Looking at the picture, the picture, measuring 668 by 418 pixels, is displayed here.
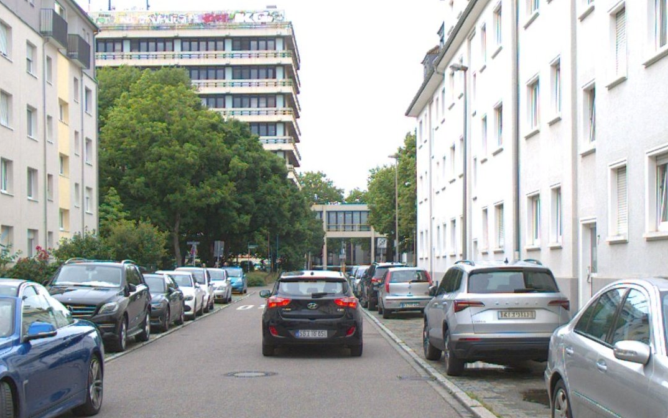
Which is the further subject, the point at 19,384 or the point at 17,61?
the point at 17,61

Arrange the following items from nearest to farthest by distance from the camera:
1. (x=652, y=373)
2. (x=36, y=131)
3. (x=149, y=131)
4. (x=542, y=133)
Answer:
1. (x=652, y=373)
2. (x=542, y=133)
3. (x=36, y=131)
4. (x=149, y=131)

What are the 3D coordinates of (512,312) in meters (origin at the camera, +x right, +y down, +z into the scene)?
(2.48, 1.36, 13.88)

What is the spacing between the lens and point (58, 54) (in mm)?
51939

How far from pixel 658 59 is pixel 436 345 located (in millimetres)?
6471

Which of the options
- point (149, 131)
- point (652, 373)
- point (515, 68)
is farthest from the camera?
point (149, 131)

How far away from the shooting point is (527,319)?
1381 cm

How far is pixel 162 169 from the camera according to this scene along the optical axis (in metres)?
73.6

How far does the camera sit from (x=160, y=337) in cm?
2369

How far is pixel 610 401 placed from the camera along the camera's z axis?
280 inches

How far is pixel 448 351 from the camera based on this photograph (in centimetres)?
1465

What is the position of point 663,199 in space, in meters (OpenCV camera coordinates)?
(6.18, -0.16, 18.92)

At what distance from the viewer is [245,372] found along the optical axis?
14707 mm

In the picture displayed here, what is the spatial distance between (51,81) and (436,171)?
19.9m

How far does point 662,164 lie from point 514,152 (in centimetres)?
1180

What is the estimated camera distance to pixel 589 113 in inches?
948

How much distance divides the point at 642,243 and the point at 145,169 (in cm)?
5758

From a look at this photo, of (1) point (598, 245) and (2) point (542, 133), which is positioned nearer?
(1) point (598, 245)

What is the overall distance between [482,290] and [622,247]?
760 centimetres

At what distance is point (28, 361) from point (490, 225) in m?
27.2

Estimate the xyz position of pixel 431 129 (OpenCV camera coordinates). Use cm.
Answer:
(525, -409, 5452)

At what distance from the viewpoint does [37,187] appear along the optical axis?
47.8m

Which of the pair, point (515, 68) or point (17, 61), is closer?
point (515, 68)
